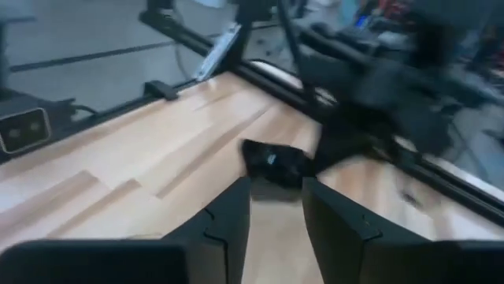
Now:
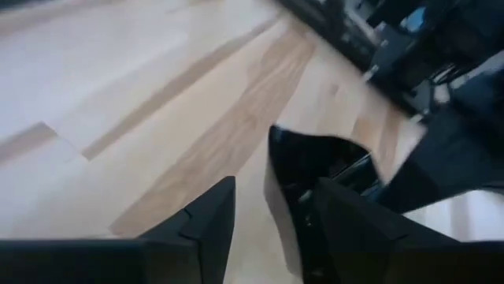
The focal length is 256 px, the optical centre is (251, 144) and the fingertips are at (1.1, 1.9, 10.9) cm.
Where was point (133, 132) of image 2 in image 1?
[184, 182]
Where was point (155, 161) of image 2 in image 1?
[199, 198]
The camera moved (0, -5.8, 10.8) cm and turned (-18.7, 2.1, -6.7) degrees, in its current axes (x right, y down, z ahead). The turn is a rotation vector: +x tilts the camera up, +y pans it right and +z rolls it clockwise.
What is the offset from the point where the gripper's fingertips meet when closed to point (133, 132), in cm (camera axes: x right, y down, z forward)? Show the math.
Same point in image 1: (184, 182)
Lens distortion: small
With the camera's turn undone = (184, 182) rotated by (18.7, -2.1, 6.7) degrees = (174, 89)
Parallax in y = 89 − 132 = -43 px
Pixels from centre = 89 − 144 = -55 px
Depth = (focal length × move down − pixels from centre × move ahead) ÷ parallax = (256 × (-5.8) − (-55) × 10.8) ÷ (-43) = (-1484.8 − (-594)) ÷ (-43) = -890.8 ÷ (-43) = 20.7 cm
Right of the camera = (x − centre x) × depth ÷ focal length = (133 − 251) × 20.7 ÷ 256 = -9.5 cm
Down from the camera = (y − centre y) × depth ÷ focal length = (132 − 144) × 20.7 ÷ 256 = -1.0 cm
From the fingertips = (right, down, depth) − fingertips = (-9.5, -1.0, 20.7) − (1.1, 1.9, 10.9) = (-10.6, -2.9, 9.8) cm
Between the fingers? no
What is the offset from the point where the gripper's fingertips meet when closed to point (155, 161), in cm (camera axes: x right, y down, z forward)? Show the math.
Same point in image 1: (199, 198)
Lens distortion: small
With the camera's turn undone = (199, 198) rotated by (18.7, -2.1, 6.7) degrees = (189, 107)
Parallax in y = 107 − 161 = -54 px
Pixels from centre = 107 − 144 = -37 px
Depth = (focal length × move down − pixels from centre × move ahead) ÷ parallax = (256 × (-5.8) − (-37) × 10.8) ÷ (-54) = (-1484.8 − (-399.6)) ÷ (-54) = -1085.2 ÷ (-54) = 20.1 cm
Right of the camera = (x − centre x) × depth ÷ focal length = (155 − 251) × 20.1 ÷ 256 = -7.5 cm
Down from the camera = (y − centre y) × depth ÷ focal length = (161 − 144) × 20.1 ÷ 256 = 1.3 cm
From the fingertips = (right, down, depth) − fingertips = (-7.5, 1.3, 20.1) − (1.1, 1.9, 10.9) = (-8.6, -0.6, 9.2) cm
Between the fingers? no
